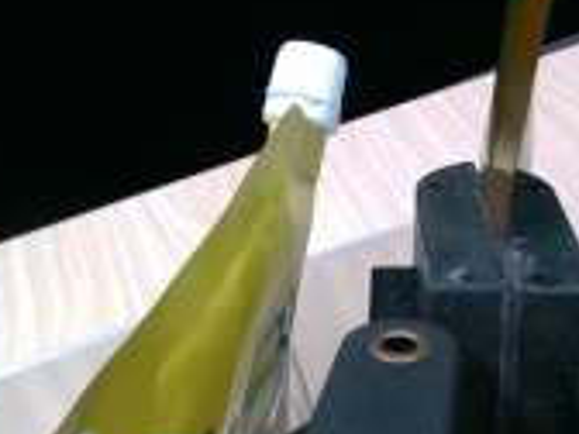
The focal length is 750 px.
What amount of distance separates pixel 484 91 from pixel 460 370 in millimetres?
456

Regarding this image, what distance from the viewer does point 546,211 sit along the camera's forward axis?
0.095 meters

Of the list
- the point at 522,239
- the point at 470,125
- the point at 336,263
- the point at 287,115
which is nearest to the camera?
the point at 522,239

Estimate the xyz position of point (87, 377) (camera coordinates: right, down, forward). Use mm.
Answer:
(-71, 57, 289)

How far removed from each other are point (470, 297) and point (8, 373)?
0.236m

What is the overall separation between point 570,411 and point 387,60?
98.4 centimetres

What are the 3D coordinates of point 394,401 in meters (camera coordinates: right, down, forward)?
(0.009, 0.016, 0.065)

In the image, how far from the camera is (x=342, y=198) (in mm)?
446

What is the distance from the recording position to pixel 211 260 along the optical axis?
0.140 meters

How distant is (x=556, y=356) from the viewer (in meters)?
0.078

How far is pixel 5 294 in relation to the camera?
0.439 meters

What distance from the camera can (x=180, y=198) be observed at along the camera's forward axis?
47.2cm

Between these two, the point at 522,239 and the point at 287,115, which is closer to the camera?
the point at 522,239

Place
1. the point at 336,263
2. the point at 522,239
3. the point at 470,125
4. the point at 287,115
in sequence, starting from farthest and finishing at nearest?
the point at 470,125 > the point at 336,263 > the point at 287,115 > the point at 522,239

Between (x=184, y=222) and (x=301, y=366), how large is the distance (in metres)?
0.165

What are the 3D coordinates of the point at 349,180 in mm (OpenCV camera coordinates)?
(38, -22, 456)

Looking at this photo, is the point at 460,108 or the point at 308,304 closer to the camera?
the point at 308,304

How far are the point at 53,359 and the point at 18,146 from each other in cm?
70.2

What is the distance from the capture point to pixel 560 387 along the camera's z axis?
0.079m

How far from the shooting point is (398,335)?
2.91 inches

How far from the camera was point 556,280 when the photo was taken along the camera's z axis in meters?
0.078

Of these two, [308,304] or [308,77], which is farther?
[308,304]

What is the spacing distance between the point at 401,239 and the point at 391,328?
0.725ft
